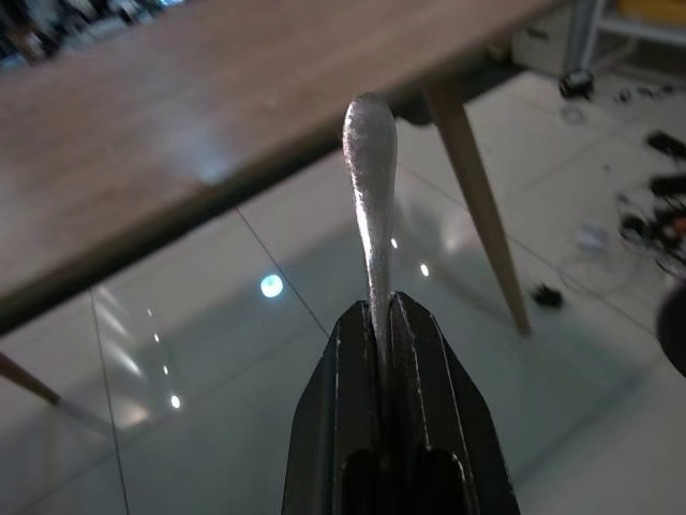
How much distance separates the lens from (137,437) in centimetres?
85.7

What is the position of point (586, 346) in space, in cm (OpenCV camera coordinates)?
(44.3, 16.7, 81.2)

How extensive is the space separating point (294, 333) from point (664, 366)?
693mm

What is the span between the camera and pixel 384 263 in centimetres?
10.1

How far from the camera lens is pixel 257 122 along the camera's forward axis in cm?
34.8

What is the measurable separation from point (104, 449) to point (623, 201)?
124.0cm

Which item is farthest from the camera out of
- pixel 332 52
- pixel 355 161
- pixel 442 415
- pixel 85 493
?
pixel 85 493

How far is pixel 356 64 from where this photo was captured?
1.262 feet

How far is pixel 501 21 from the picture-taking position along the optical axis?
1.246 feet

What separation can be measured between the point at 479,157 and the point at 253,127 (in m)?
0.360

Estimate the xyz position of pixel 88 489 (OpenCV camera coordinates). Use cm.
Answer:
(-47.9, 43.2, 80.9)

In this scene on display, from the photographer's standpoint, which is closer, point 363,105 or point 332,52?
point 363,105

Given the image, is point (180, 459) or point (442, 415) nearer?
point (442, 415)

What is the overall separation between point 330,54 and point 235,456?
700 millimetres

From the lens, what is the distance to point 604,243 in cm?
95.5

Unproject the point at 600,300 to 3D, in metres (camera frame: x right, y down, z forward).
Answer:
(0.498, 0.089, 0.863)

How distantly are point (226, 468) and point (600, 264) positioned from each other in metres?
0.841

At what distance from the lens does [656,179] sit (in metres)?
1.048

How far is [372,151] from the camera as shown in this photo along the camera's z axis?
115 millimetres

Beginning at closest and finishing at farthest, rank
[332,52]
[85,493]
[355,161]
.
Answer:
[355,161], [332,52], [85,493]

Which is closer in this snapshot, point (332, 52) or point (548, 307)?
point (332, 52)

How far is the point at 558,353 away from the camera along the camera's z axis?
2.665ft

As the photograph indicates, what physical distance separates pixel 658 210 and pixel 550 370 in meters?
0.481
